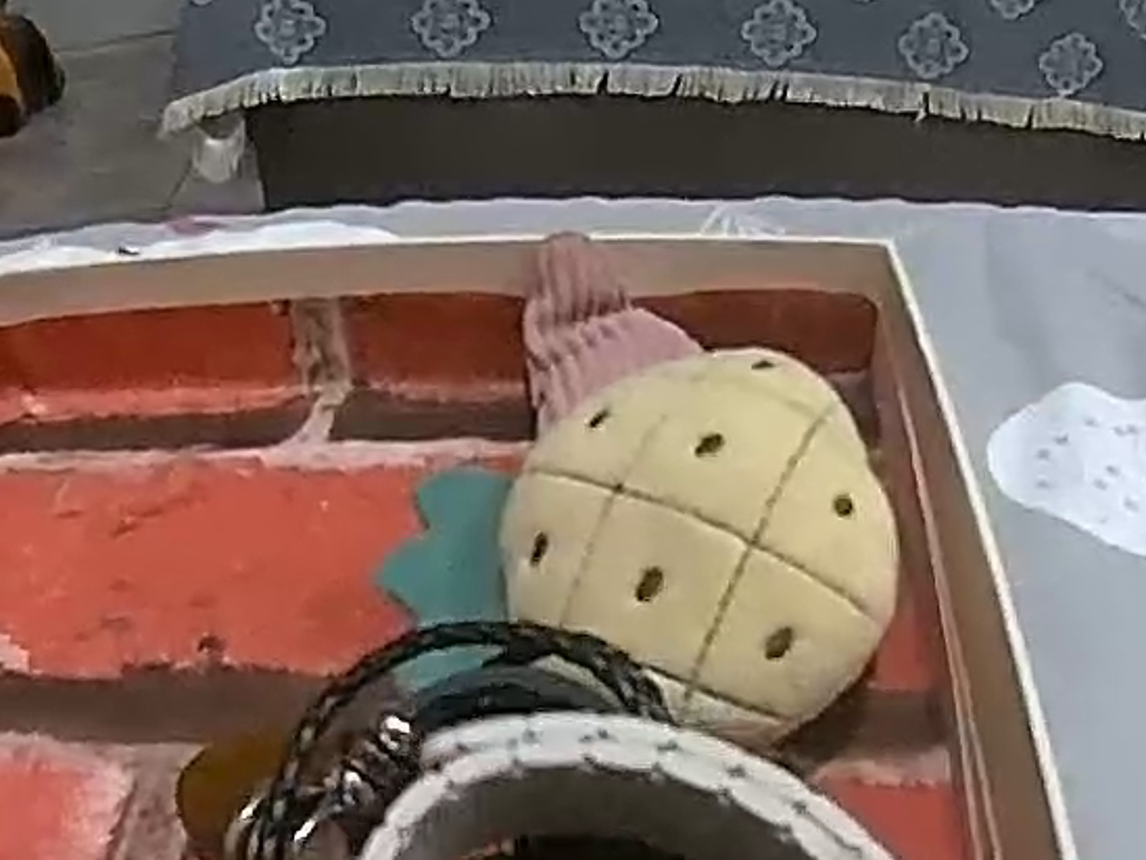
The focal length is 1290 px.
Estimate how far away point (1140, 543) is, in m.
0.223
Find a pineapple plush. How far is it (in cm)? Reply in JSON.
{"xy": [704, 520], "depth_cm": 17.2}
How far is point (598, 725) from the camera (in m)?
0.118
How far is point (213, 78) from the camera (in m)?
1.248
